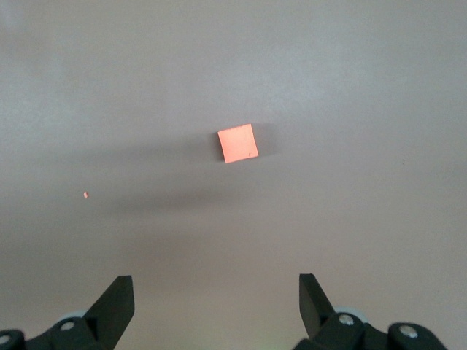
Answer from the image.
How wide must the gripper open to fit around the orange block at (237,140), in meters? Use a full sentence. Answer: To grasp the orange block at (237,140), the gripper must open about 0.060 m.
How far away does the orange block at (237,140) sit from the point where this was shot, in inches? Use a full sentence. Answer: The orange block at (237,140) is at a depth of 20.4 in.
